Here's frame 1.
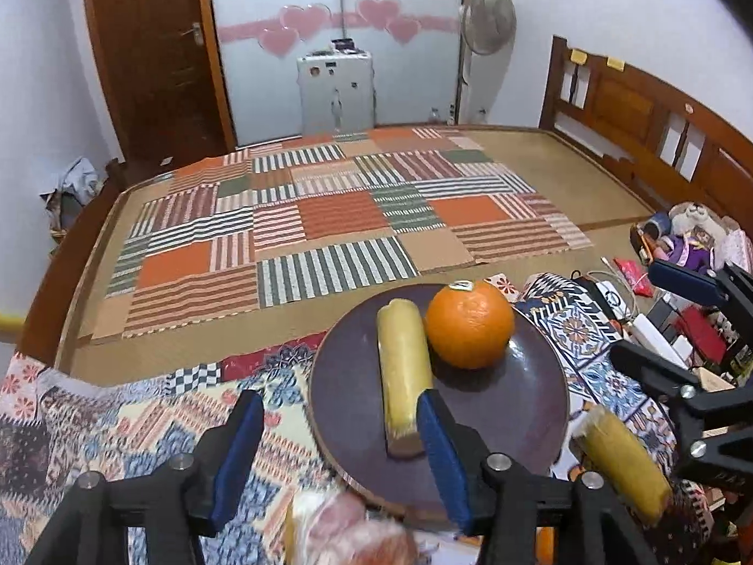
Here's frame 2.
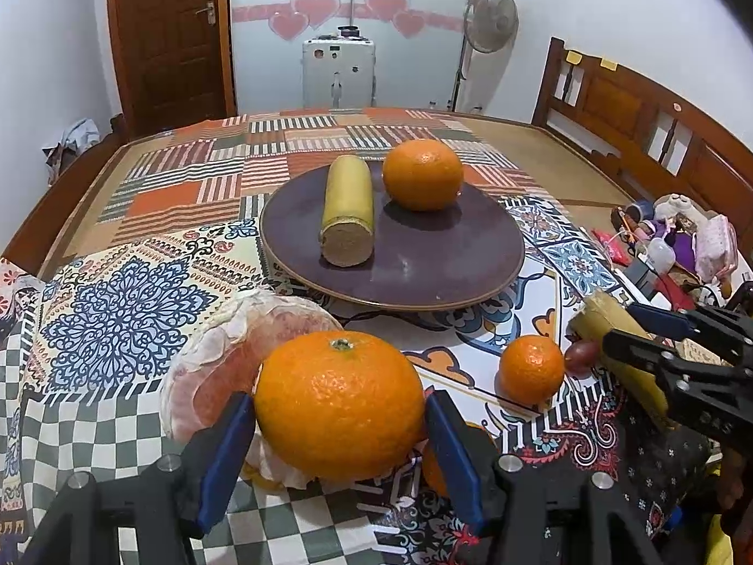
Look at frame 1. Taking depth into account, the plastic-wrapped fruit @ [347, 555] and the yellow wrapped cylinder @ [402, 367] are 12.5 cm apart.
